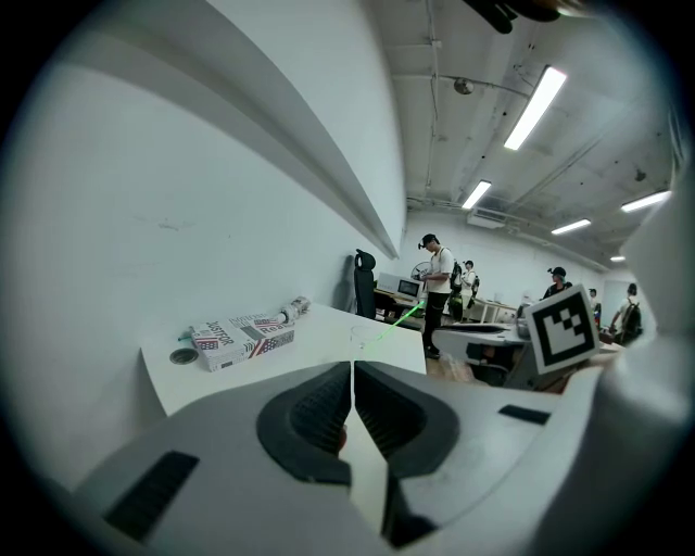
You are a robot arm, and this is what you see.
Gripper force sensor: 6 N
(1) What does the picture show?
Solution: A fisheye view past a gripper's dark jaws shows a white table with a printed box on it, and several people in a white room with ceiling lights.
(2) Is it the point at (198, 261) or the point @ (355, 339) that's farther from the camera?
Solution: the point @ (355, 339)
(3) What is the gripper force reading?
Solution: The gripper force reading is 6 N.
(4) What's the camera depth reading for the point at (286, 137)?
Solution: 505 mm
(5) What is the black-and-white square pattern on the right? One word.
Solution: Marker
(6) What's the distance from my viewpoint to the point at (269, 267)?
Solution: 604 mm
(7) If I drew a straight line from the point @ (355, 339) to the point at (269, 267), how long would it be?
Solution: 427 mm
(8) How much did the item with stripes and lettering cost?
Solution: Can't tell from the photo.
